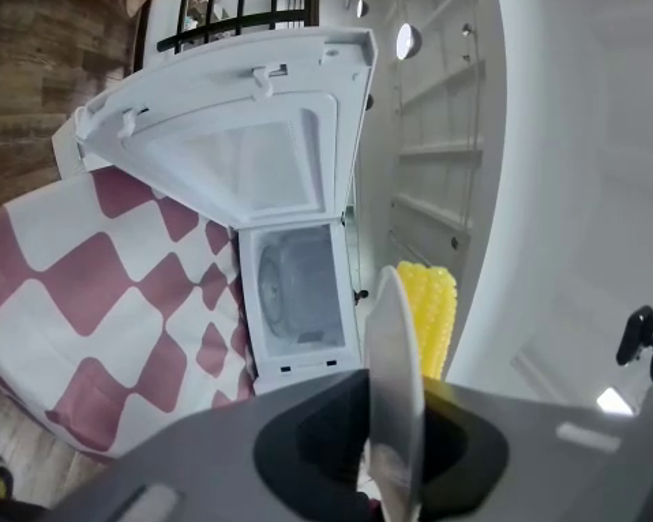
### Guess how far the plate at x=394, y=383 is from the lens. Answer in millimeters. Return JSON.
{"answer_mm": 80}

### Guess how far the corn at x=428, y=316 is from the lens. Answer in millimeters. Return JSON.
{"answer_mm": 108}

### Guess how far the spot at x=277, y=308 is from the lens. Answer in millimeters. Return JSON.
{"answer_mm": 453}

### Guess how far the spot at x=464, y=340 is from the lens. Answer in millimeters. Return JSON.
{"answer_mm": 1726}

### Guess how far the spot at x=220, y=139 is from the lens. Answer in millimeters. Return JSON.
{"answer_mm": 171}

